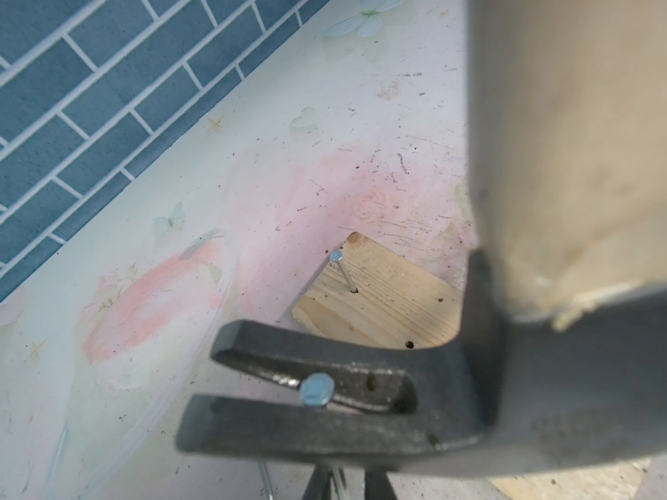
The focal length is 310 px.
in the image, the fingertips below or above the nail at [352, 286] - below
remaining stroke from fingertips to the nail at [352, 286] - 12.9 centimeters
